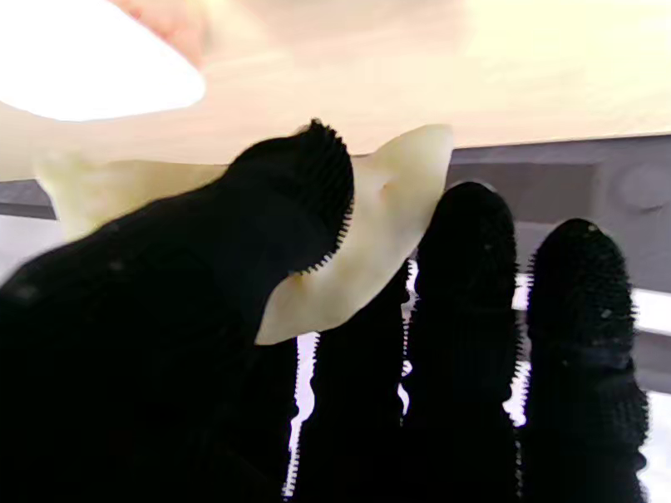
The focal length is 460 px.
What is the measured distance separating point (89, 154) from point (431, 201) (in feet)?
1.774

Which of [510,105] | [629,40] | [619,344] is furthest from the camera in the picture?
[510,105]

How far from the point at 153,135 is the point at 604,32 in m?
0.380

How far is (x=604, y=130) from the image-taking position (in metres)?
0.338

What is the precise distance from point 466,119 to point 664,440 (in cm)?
24.4

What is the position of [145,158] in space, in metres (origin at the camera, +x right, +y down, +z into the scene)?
(-0.226, -0.110, 0.522)

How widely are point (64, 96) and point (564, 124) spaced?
0.348 metres

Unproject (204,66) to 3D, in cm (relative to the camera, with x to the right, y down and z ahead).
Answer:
(-9.3, -13.0, 31.3)

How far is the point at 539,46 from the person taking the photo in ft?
0.843

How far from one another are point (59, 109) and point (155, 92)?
88 millimetres

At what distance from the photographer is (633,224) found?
1.096 ft

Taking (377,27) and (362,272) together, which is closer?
(362,272)

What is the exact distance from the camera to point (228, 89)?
0.342 metres

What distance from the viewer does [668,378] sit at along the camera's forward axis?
30.0cm

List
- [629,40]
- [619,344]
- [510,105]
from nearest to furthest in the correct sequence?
[619,344], [629,40], [510,105]

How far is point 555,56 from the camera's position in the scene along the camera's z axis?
0.265 metres

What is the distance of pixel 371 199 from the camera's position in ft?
0.365

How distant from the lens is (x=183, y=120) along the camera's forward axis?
40.5 cm

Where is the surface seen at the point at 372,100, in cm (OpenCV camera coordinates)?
(2.6, -10.9, 33.2)

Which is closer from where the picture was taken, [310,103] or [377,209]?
[377,209]

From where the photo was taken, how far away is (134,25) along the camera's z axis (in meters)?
0.214

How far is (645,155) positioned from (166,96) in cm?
33.5

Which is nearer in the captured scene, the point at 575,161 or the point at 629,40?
the point at 629,40
